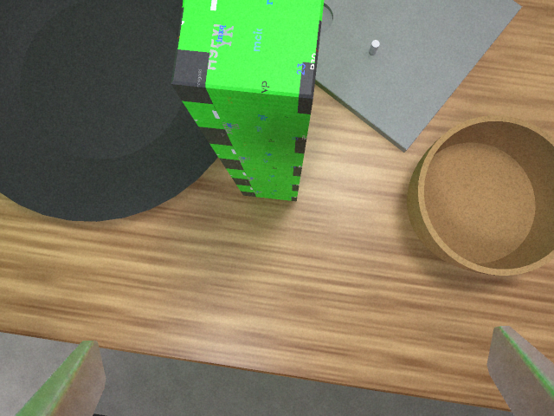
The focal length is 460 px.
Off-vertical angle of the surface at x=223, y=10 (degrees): 90 degrees
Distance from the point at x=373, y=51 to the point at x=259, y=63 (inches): 10 inches
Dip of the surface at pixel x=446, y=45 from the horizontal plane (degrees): 0 degrees
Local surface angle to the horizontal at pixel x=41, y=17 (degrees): 19 degrees
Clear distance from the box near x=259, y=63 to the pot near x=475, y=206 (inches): 3 inches
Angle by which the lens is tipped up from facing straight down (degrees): 7 degrees
